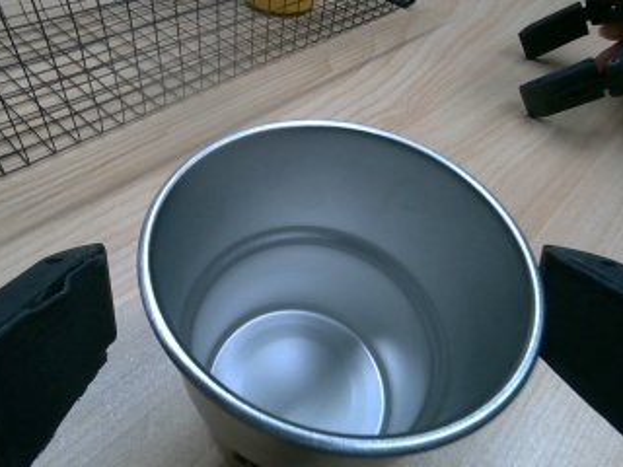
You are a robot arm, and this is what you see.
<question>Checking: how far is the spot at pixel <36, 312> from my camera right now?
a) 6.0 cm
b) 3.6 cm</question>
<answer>a) 6.0 cm</answer>
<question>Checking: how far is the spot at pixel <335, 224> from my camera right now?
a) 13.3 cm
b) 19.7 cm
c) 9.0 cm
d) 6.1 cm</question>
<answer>a) 13.3 cm</answer>
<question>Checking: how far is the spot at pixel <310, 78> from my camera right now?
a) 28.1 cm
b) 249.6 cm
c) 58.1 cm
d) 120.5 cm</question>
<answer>a) 28.1 cm</answer>
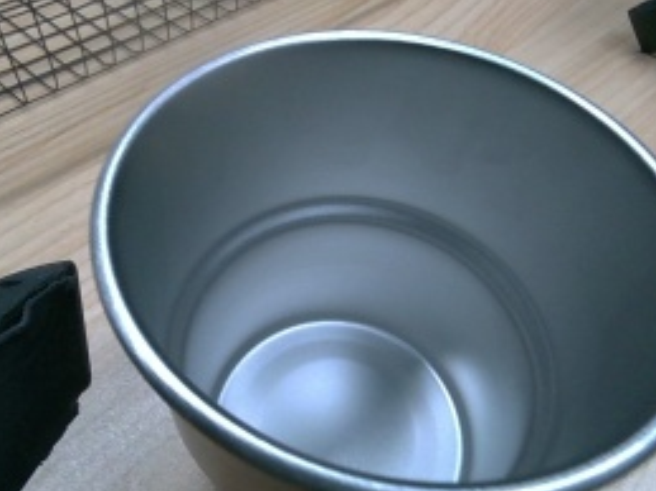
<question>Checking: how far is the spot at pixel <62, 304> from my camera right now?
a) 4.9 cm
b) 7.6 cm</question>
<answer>b) 7.6 cm</answer>
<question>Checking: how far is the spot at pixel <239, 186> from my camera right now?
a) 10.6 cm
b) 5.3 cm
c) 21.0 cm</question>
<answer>a) 10.6 cm</answer>
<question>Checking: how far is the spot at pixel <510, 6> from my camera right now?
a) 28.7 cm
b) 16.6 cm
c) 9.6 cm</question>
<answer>a) 28.7 cm</answer>
